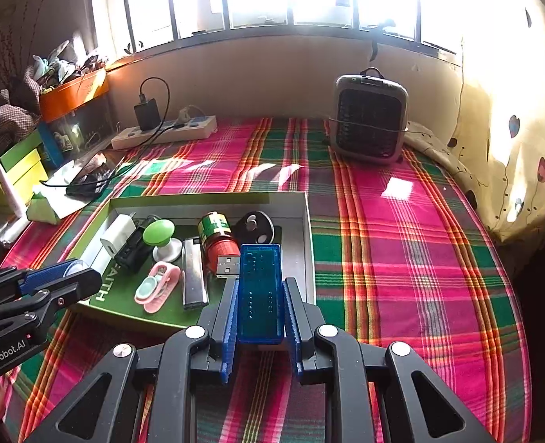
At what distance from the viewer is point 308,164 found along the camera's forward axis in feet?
1.165

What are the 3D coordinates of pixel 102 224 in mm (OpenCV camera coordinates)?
(-207, 3, 241)

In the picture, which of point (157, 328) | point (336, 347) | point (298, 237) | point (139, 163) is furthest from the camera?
point (139, 163)

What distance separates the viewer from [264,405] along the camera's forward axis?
0.131m

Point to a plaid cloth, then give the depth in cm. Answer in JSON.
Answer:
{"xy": [396, 260], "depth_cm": 21.9}

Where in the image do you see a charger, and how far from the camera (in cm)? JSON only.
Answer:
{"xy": [148, 115], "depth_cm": 44.4}

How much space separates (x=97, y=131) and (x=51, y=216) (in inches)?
15.63

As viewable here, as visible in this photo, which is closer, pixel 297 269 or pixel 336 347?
pixel 336 347

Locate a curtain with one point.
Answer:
[514, 119]

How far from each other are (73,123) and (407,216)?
0.749m

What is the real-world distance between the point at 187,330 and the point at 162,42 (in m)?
0.681

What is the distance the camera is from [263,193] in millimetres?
244

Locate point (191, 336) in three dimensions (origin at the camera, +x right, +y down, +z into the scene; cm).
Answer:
(-2.8, 4.0, 7.4)

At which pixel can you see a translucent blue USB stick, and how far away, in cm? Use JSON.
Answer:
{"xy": [260, 291], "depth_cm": 11.6}

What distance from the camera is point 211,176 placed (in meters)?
0.336

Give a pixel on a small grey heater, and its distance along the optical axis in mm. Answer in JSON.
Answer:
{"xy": [369, 119], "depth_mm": 309}

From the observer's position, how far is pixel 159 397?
0.046 metres

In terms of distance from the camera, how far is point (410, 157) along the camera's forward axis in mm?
378

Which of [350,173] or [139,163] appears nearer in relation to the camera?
[350,173]

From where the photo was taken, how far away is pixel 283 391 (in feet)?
0.454

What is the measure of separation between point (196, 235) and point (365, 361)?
0.714 feet

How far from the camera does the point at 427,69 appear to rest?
364 mm
